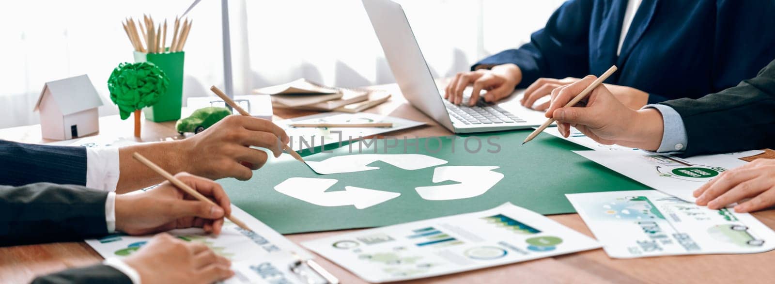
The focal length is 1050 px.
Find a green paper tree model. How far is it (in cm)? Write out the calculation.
Pixel: (136, 88)
Edges: (121, 118), (151, 63)
Apparent size = sqrt((151 - 121)**2 + (118 - 63)**2) = 63 px
Real size ~ 10.0 cm
Distance = focal length * real size / apparent size = 1050 * 10.0 / 63 = 166.7 cm
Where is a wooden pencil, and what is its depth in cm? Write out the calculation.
Pixel: (184, 186)
Edges: (131, 153), (251, 229)
Apparent size = sqrt((251 - 131)**2 + (229 - 153)**2) = 142 px
Real size ~ 16.9 cm
Distance = focal length * real size / apparent size = 1050 * 16.9 / 142 = 125.0 cm
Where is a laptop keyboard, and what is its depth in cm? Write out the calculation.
Pixel: (481, 113)
Edges: (446, 108), (525, 121)
Apparent size = sqrt((525 - 446)**2 + (121 - 108)**2) = 80 px
Real size ~ 13.9 cm
Distance = focal length * real size / apparent size = 1050 * 13.9 / 80 = 182.4 cm
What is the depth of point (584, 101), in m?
1.546
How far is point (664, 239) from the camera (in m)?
1.248
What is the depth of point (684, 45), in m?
1.957
